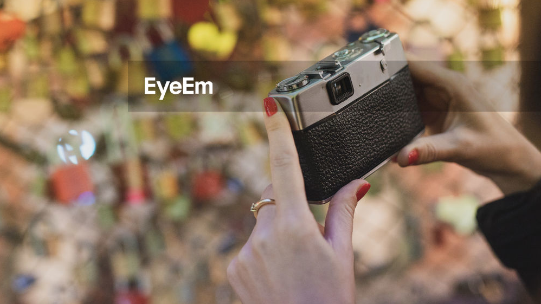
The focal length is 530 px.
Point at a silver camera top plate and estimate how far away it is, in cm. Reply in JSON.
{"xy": [348, 60], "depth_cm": 34.9}
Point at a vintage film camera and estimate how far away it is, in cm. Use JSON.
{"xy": [350, 111], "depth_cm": 34.3}
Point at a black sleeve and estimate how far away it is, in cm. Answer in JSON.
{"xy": [524, 232], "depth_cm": 41.5}
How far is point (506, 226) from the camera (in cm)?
41.8
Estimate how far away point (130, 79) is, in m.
0.59
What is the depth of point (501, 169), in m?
0.41
